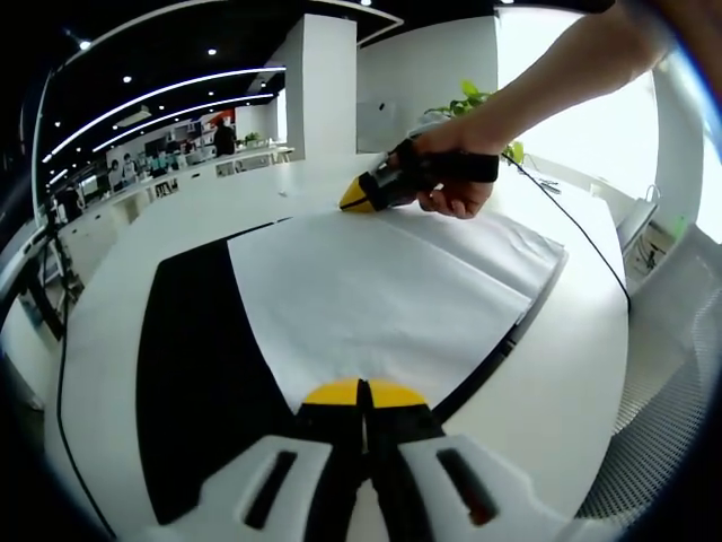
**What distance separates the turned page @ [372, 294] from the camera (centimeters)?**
approximately 18.3cm

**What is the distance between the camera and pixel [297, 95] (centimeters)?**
approximately 216.3cm

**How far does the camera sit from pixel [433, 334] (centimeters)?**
approximately 14.6cm

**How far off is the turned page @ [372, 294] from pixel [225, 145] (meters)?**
approximately 4.596m

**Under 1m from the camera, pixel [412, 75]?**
nope

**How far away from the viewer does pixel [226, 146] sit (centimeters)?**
approximately 331.6cm

